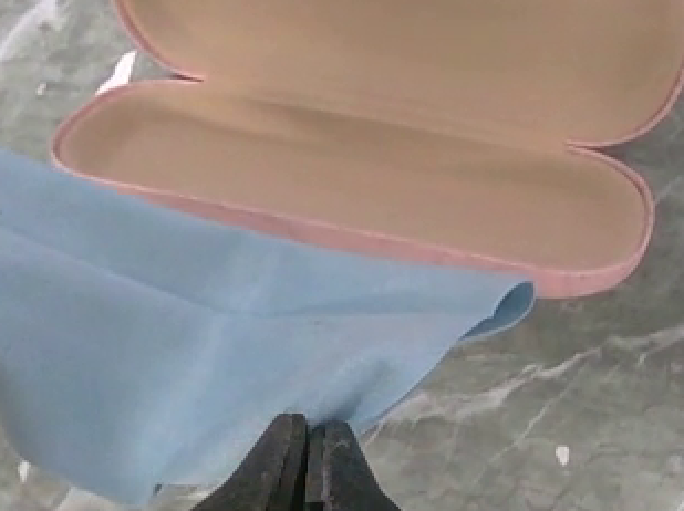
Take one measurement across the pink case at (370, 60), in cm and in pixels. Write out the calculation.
Physical size: about 15.8 cm
Edges: (116, 2), (654, 125)
Size in pixels = sqrt((654 - 116)^2 + (125 - 2)^2) = 552 px
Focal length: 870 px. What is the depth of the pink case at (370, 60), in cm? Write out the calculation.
Distance = focal length * physical size / size in pixels = 870 * 15.8 / 552 = 24.9 cm
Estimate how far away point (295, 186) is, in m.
0.240
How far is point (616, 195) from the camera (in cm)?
23.0
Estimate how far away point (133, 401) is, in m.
0.174
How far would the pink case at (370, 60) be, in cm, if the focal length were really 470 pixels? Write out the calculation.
Distance = focal length * physical size / size in pixels = 470 * 15.8 / 552 = 13.5 cm
